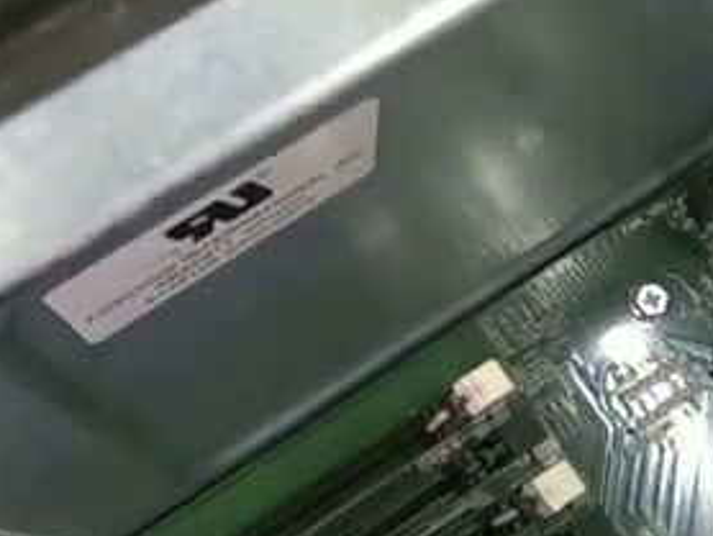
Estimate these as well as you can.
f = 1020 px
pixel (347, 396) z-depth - 19.1 cm.
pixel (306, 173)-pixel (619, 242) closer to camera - Pixel (306, 173).
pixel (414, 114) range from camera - 8.8 cm.
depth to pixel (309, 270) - 11.2 cm.
